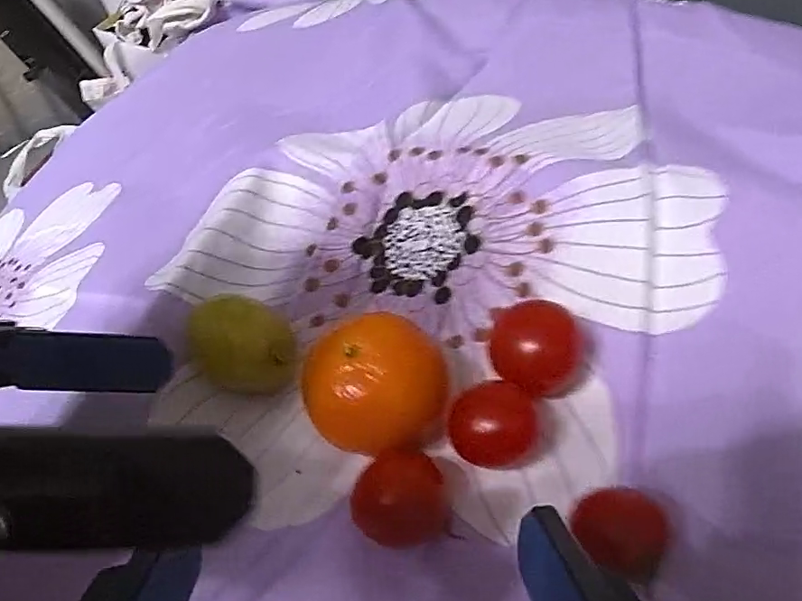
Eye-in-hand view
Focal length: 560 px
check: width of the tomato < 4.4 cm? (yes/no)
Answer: Yes
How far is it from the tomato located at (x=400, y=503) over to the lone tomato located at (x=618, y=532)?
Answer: About 6.0 cm
